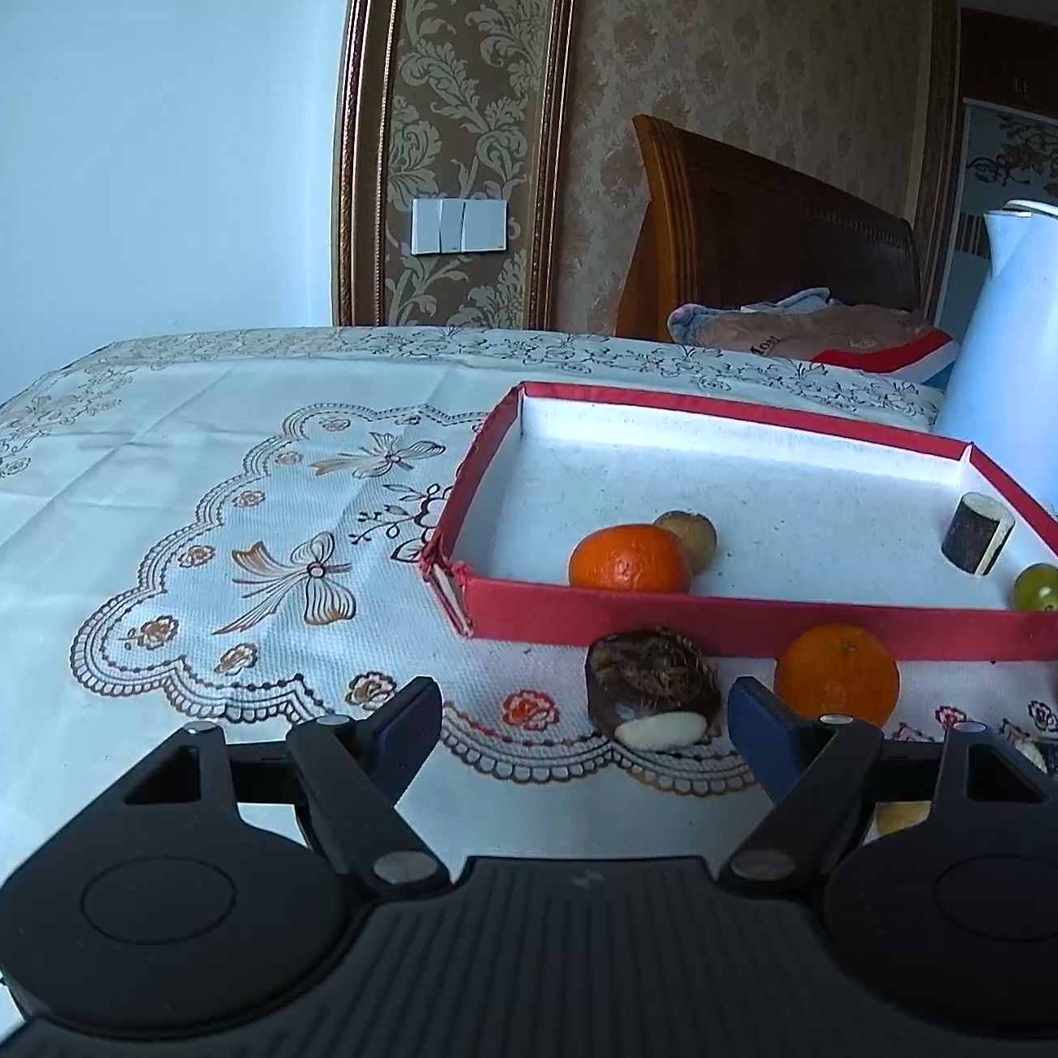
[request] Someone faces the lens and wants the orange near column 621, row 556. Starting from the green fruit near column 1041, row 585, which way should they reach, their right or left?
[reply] Right.
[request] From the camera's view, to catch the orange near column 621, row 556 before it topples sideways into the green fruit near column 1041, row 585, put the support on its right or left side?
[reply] Right.
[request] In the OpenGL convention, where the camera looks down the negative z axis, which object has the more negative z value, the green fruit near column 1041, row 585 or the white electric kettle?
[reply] The white electric kettle.
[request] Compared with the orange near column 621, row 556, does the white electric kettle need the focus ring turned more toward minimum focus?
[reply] No.
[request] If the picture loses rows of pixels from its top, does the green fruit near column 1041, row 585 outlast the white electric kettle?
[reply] Yes.
